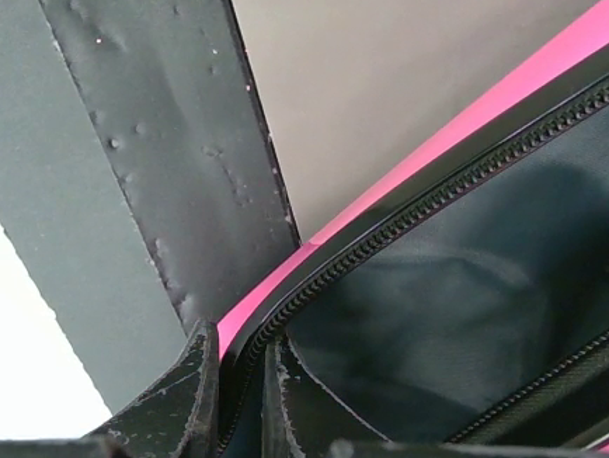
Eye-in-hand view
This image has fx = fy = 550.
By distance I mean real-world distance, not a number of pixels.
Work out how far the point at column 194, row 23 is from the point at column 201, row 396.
147 millimetres
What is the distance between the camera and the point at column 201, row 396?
91 millimetres
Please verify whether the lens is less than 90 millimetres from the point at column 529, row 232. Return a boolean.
false
